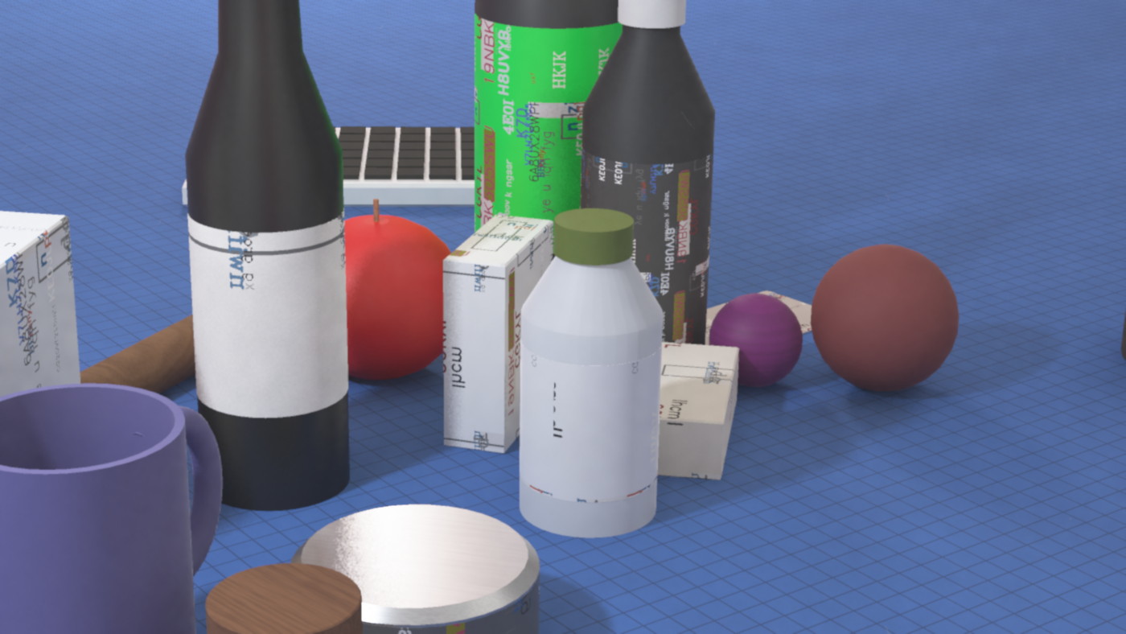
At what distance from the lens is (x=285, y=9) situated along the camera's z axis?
0.746m

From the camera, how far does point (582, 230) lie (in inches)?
29.49

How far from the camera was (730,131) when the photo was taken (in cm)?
135.3

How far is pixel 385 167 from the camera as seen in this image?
3.922ft

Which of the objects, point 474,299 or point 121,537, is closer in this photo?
point 121,537

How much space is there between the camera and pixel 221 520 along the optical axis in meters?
0.787

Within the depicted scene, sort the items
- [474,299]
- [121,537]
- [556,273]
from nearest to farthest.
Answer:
[121,537], [556,273], [474,299]

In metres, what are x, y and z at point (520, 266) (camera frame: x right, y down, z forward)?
(-0.018, -0.021, 0.841)

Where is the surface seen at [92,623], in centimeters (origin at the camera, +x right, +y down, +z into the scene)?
(-14.4, 9.3, 61.5)

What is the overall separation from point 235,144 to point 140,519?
0.603 ft

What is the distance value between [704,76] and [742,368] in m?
0.631

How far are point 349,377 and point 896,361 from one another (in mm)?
248

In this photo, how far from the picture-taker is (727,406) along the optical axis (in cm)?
84.0

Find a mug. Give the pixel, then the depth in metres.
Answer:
(103, 516), 0.605 metres

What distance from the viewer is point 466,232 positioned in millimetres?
1135

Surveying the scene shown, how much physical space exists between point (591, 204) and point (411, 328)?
99mm

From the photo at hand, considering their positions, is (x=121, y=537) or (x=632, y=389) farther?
(x=632, y=389)

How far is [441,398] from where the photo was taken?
906 mm
